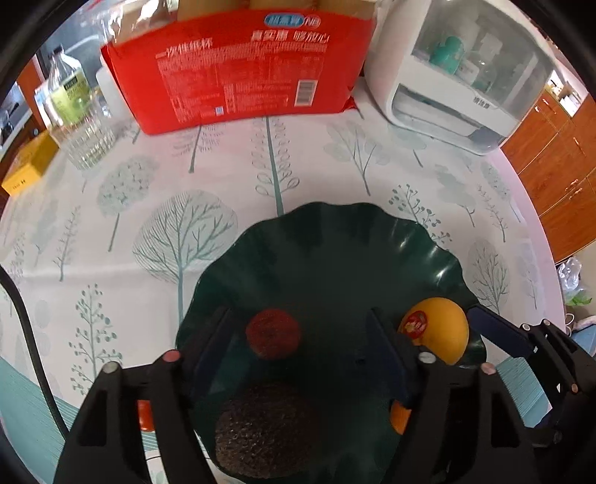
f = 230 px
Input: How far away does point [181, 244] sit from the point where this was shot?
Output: 6.9in from the camera.
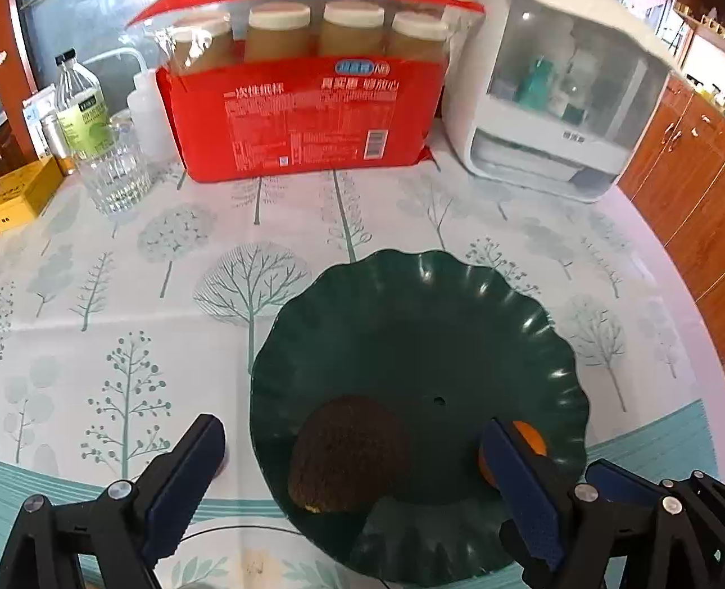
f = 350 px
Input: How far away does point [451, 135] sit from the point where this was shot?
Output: 16.3in from the camera.
